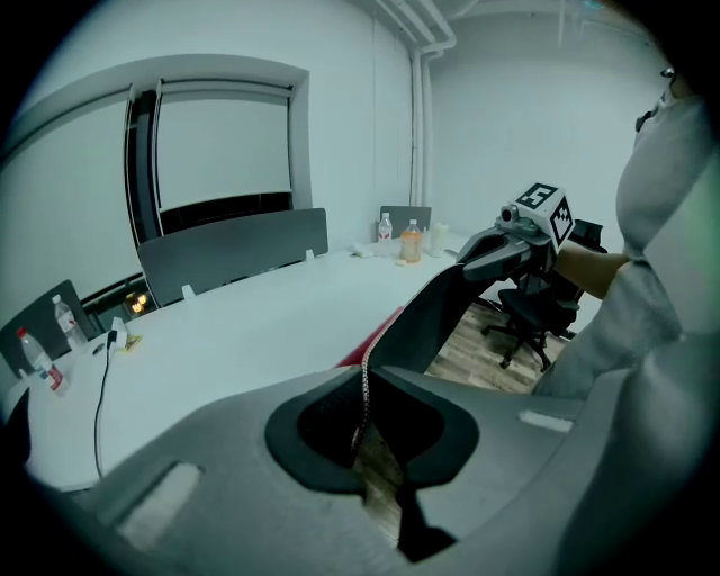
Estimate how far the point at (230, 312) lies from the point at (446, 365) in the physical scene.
1.315 meters

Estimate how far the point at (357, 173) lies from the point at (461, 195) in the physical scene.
1.078 meters

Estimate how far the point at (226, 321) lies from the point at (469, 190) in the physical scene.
1.915 meters

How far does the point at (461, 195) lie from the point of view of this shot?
1.362 meters

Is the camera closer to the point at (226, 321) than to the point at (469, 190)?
yes

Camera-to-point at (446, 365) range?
1.100 meters

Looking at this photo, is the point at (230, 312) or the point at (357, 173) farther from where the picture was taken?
the point at (357, 173)

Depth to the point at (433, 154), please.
1.367 meters

